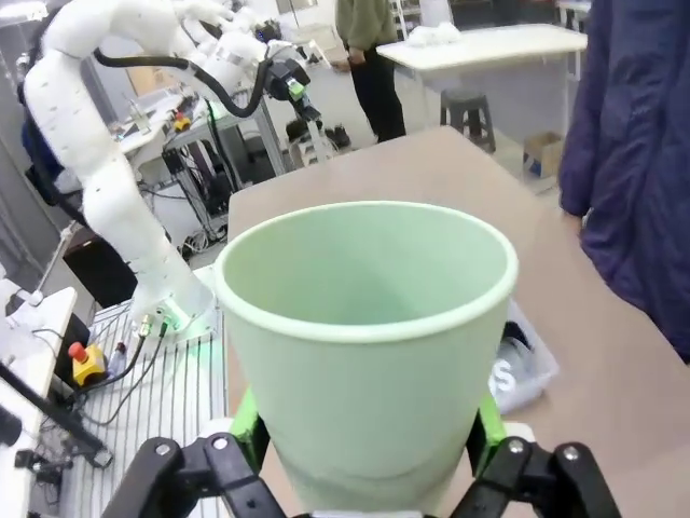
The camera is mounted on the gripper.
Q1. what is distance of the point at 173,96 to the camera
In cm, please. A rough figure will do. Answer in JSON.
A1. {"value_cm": 256}

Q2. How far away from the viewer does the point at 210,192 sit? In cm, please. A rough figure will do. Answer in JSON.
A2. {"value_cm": 248}

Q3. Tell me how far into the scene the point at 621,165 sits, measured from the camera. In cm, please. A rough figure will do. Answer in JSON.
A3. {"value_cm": 42}

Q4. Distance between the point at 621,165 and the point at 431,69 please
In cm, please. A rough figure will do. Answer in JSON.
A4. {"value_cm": 121}

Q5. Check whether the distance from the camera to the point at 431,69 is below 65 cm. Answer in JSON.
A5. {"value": false}

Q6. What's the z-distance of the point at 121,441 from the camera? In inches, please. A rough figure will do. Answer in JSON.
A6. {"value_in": 25}

